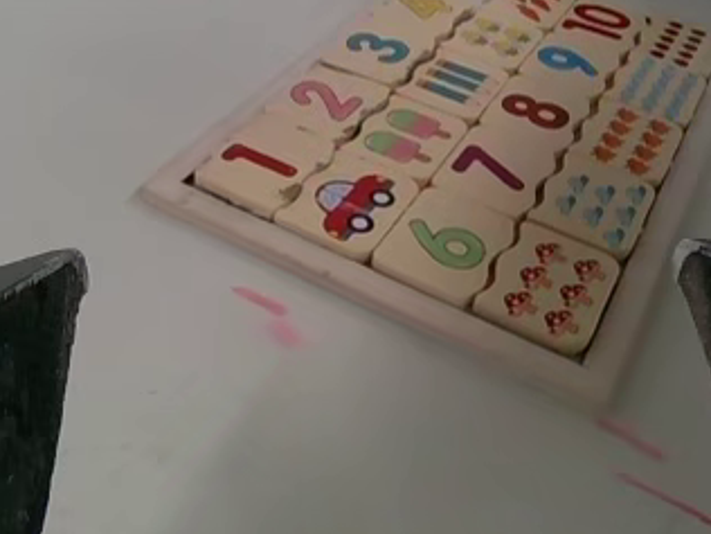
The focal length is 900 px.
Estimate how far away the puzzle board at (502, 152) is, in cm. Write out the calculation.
Real span ≈ 12.6 cm
Edges: (302, 60), (675, 233)
Span in the image = √((675 - 302)² + (233 - 60)²) = 411 px
Depth = focal length · real span / span in the image = 900 · 12.6 / 411 = 27.6 cm
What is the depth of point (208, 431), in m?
0.187
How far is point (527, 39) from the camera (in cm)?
31.9
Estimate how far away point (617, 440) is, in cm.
19.4
